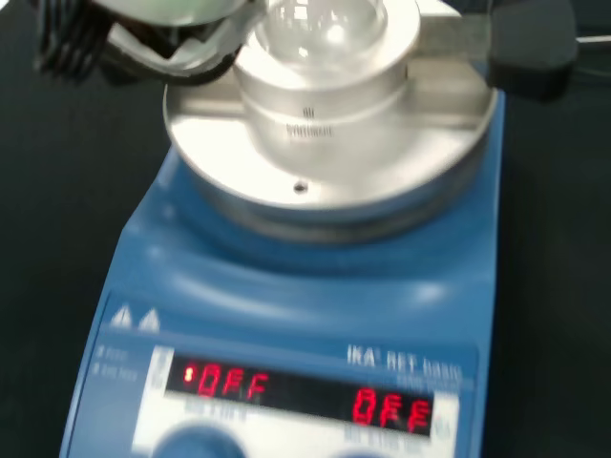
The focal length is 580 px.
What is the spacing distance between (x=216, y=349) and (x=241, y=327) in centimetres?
1.3

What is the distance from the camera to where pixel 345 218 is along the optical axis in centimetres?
22.4

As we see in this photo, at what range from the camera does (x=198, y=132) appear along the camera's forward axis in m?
0.245

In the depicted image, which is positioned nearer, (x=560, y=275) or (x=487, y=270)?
(x=487, y=270)

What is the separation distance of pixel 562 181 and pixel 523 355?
0.108 metres

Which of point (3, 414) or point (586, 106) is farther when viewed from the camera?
point (586, 106)

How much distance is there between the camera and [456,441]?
20.4 centimetres

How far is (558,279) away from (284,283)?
0.467 feet

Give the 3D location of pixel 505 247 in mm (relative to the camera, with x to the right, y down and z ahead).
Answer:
(101, 9, 301)

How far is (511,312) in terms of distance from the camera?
0.921ft

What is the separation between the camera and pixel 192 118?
25.0 centimetres

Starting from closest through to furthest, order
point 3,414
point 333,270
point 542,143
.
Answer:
1. point 333,270
2. point 3,414
3. point 542,143

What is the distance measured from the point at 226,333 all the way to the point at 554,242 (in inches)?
6.95

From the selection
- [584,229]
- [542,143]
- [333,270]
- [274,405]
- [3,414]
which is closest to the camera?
[274,405]

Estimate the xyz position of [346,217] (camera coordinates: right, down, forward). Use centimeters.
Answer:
(1.5, -0.5, 22.4)

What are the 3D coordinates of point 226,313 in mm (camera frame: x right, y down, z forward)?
(-33, 34, 234)

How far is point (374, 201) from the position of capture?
219 mm

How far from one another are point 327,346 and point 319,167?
70mm

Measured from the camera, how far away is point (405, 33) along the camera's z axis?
0.694ft

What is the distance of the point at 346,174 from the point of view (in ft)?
0.739

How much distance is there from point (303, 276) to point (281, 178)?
0.137 ft

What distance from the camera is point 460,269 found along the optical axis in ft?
0.773
